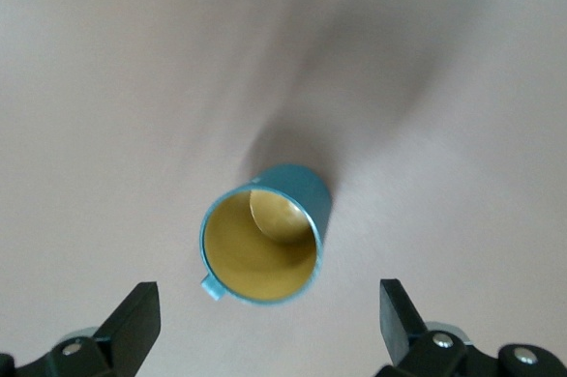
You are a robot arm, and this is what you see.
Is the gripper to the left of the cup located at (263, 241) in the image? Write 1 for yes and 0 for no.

0

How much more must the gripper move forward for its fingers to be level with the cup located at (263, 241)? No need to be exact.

Approximately 0.15 meters.

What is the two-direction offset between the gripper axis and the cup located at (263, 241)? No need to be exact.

Left by 0.01 meters, then down by 0.04 meters.

